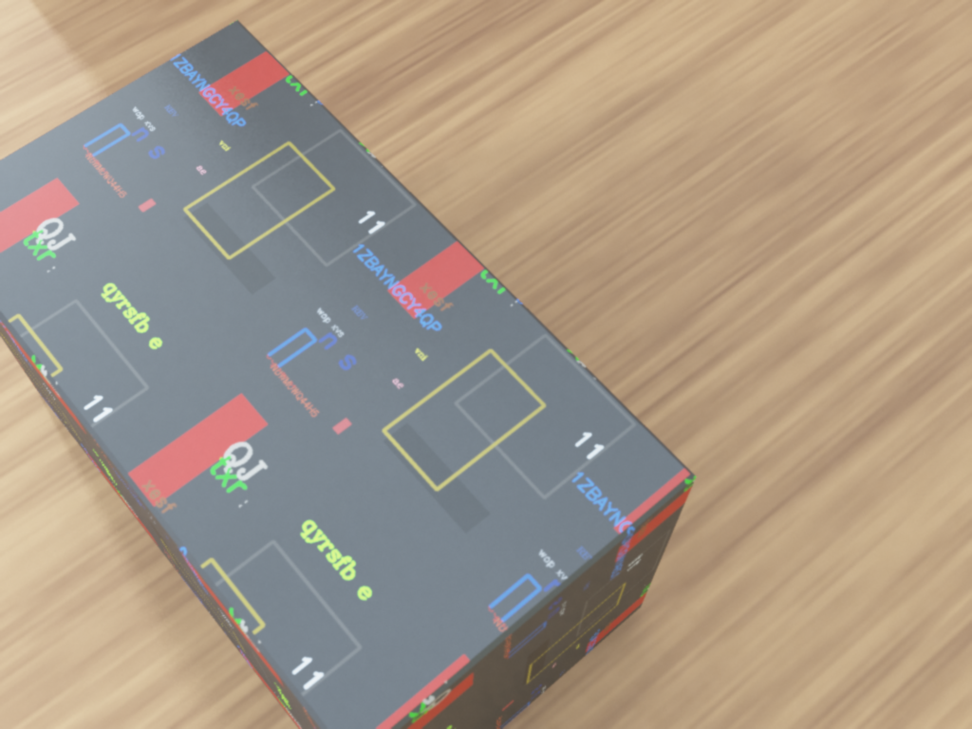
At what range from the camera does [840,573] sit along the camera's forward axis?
0.262 m

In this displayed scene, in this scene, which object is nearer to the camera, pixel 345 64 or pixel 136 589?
pixel 136 589

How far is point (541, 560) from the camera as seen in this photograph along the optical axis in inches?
7.41

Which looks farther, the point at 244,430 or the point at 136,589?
the point at 136,589

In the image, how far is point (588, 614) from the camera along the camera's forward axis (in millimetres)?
218

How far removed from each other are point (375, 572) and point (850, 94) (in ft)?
0.660

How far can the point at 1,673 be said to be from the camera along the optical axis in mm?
250

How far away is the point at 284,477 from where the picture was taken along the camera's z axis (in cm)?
19.4

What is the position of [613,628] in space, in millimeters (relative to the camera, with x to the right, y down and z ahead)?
(26, 53, 252)

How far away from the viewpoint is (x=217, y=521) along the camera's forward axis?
190mm

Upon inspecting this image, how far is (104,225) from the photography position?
0.705 feet

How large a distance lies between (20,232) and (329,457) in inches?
2.72

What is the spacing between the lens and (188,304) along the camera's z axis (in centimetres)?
20.8

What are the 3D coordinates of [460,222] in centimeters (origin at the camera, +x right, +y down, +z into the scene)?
(-0.6, -3.4, 30.2)

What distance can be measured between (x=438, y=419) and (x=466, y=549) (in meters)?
0.022

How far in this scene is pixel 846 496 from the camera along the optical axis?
10.63 inches

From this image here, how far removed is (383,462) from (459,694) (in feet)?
0.122

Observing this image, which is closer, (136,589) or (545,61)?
(136,589)

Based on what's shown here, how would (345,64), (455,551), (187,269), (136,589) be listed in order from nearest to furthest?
(455,551) < (187,269) < (136,589) < (345,64)

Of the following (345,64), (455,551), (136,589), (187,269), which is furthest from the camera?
(345,64)

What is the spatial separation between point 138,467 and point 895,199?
0.199m

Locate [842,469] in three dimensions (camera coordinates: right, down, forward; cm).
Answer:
(7.8, 2.3, 27.3)

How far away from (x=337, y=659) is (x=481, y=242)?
0.459ft
